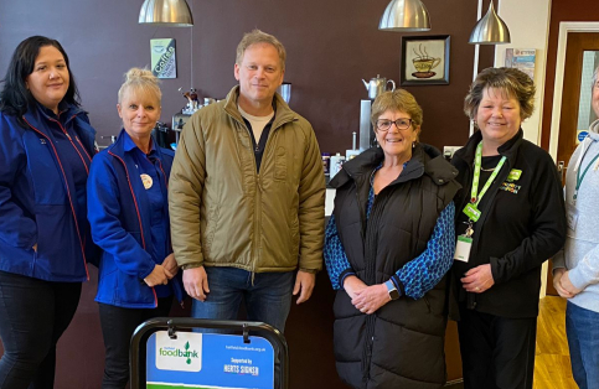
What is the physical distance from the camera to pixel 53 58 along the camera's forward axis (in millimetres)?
2498

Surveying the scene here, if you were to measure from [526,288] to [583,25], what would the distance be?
11.4ft

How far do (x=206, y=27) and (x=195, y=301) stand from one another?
12.6 feet

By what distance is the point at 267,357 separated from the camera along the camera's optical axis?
6.73 feet

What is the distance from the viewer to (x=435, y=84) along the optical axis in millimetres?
5681

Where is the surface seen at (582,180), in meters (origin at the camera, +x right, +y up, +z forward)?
(0.95, 0.05, 2.40)

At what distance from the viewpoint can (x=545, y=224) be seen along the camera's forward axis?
2377 mm

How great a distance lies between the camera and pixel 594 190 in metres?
2.33

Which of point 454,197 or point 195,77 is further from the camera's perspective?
point 195,77

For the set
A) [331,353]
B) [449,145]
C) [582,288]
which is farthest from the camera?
[449,145]

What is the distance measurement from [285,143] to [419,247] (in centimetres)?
58

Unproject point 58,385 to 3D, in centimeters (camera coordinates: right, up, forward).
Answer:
(-109, -87, 312)

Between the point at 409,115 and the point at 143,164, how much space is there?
37.8 inches

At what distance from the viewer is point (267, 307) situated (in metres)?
2.54

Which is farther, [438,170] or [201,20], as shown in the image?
[201,20]

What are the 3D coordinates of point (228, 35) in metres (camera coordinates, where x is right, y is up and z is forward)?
(-0.59, 1.32, 5.93)

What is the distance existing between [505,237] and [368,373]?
657 mm

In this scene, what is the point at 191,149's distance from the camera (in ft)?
7.88

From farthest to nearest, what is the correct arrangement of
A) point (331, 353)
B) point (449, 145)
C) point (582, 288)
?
point (449, 145) → point (331, 353) → point (582, 288)

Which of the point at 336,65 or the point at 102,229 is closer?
the point at 102,229

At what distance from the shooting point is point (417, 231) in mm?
2367

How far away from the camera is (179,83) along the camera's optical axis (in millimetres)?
6058

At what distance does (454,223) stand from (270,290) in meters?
0.68
